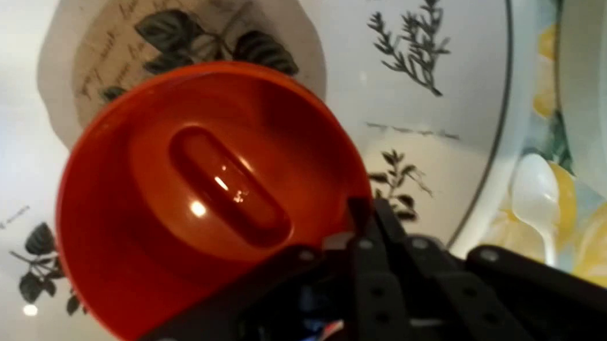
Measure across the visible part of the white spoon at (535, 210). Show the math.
Real span ≈ 2.9 cm
Edges: (512, 210), (557, 210)
Span in pixels = 557 - 512 = 45 px
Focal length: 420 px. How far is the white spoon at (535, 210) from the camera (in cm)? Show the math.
Distance from the camera = focal length * real span / span in pixels = 420 * 2.9 / 45 = 27.1 cm
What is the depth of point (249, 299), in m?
0.101
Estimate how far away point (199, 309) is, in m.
0.098
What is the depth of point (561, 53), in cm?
23.7
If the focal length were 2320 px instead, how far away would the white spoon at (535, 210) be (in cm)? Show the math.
Distance from the camera = focal length * real span / span in pixels = 2320 * 2.9 / 45 = 149.5 cm
